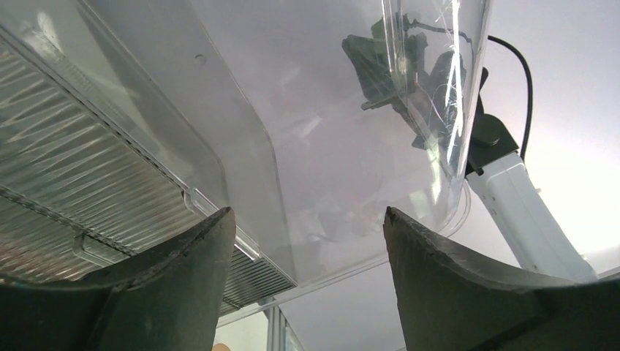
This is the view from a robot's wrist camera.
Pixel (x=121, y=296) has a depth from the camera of 2.4 in.
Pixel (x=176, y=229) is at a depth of 6.1 in.
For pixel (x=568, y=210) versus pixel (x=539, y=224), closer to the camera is pixel (x=539, y=224).
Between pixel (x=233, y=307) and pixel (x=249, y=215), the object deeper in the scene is pixel (x=249, y=215).
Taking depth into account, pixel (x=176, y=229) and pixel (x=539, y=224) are 16.1 in apart.
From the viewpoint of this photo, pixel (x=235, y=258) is 7.7 in away.
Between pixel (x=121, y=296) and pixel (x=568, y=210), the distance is 32.9 in.
